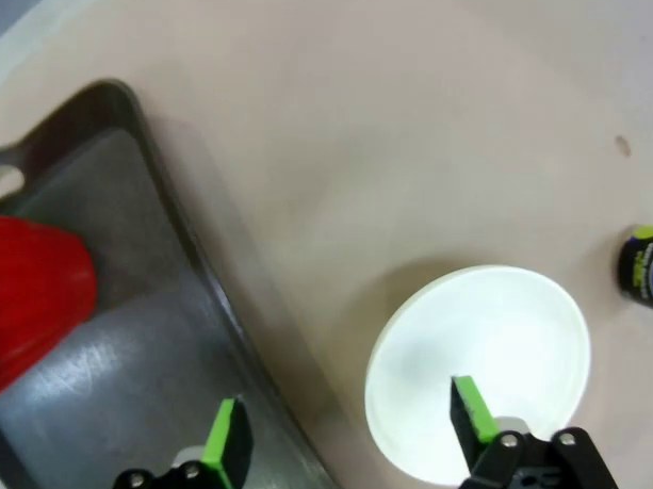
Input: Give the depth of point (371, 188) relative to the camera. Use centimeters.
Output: Approximately 19.5 centimetres.
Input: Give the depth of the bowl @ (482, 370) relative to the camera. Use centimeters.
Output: Approximately 18.0 centimetres.
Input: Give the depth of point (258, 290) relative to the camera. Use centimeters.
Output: Approximately 19.1 centimetres.
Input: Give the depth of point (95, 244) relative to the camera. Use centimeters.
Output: Approximately 17.9 centimetres.
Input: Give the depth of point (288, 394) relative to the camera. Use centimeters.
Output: Approximately 19.8 centimetres.
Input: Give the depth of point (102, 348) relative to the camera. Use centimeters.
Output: Approximately 18.2 centimetres.
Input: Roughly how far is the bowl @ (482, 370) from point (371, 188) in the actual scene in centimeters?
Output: Approximately 11.0 centimetres.
